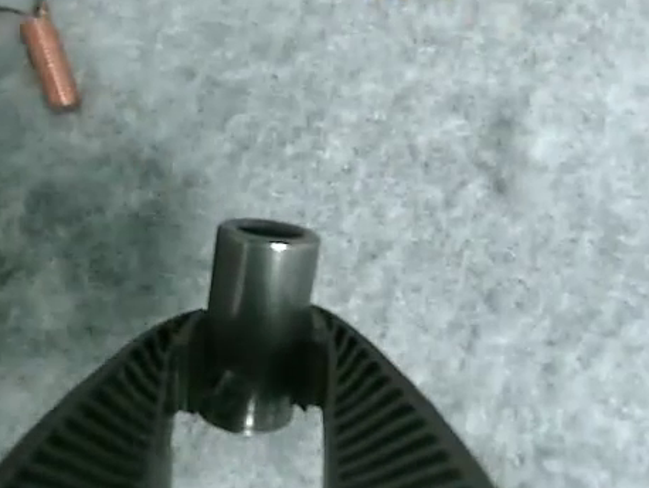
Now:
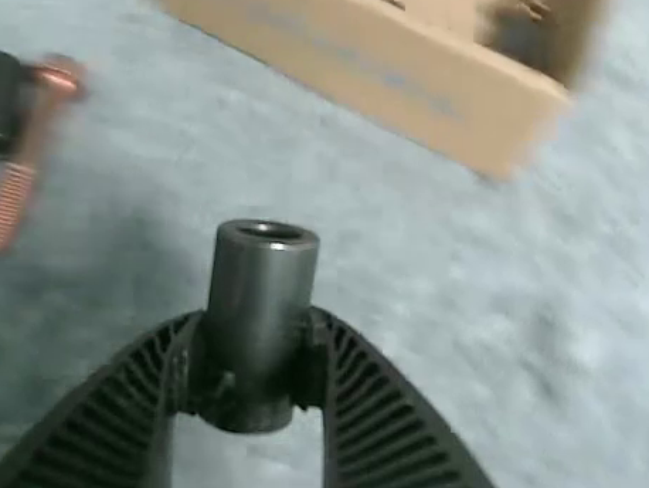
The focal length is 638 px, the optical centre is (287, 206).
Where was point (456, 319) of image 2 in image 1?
[411, 121]
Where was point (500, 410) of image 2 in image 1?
[450, 208]
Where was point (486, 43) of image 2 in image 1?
out of view
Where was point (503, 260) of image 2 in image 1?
[465, 57]
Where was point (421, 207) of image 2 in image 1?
[379, 4]
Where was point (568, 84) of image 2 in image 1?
out of view
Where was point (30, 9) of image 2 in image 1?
out of view
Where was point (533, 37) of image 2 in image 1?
out of view
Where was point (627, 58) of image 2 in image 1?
out of view
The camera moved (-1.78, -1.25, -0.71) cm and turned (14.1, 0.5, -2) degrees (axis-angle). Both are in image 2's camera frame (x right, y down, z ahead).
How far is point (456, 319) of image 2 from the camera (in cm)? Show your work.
Same point in image 1: (411, 121)
Lens distortion: small
With the camera's turn undone = (411, 121) rotated by (-14.1, -0.5, 2) degrees = (405, 283)
Parallax in x = 405 − 456 = -51 px
Pixels from centre = 405 − 287 = 118 px
Depth = (focal length × move right − pixels from centre × move ahead) ÷ parallax = (638 × (-1.78) − 118 × (-0.71)) ÷ (-51) = (-1135.64 − (-83.78)) ÷ (-51) = -1051.86 ÷ (-51) = 20.6 cm
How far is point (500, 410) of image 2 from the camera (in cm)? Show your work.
Same point in image 1: (450, 208)
Lens distortion: small
With the camera's turn undone = (450, 208) rotated by (-14.1, -0.5, 2) degrees = (446, 374)
Parallax in x = 446 − 500 = -54 px
Pixels from centre = 446 − 287 = 159 px
Depth = (focal length × move right − pixels from centre × move ahead) ÷ parallax = (638 × (-1.78) − 159 × (-0.71)) ÷ (-54) = (-1135.64 − (-112.89)) ÷ (-54) = -1022.75 ÷ (-54) = 18.9 cm
